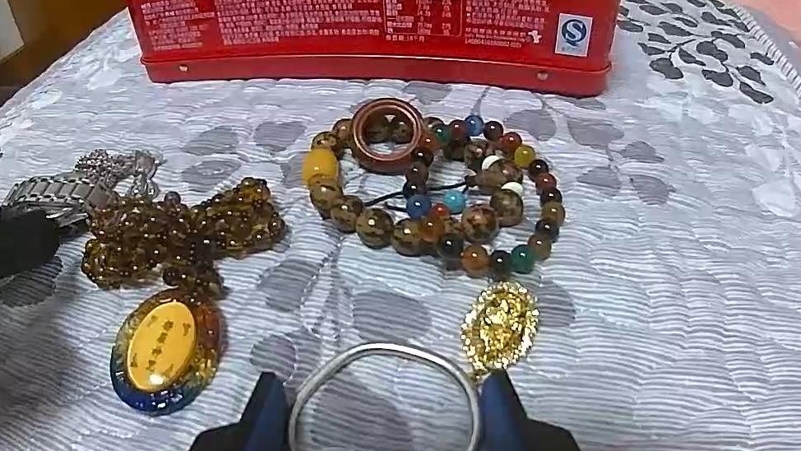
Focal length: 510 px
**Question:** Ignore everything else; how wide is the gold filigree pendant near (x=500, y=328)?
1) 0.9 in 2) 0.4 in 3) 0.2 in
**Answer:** 1)

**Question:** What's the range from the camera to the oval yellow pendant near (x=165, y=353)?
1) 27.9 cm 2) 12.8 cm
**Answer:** 2)

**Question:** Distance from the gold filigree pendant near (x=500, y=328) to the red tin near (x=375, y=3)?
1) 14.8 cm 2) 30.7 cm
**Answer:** 1)

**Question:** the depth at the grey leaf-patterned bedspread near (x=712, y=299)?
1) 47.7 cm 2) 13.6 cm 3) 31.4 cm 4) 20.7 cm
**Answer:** 2)

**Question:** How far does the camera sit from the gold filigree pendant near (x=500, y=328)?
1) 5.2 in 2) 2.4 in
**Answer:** 1)

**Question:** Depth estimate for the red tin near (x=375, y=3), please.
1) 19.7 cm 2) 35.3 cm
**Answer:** 1)

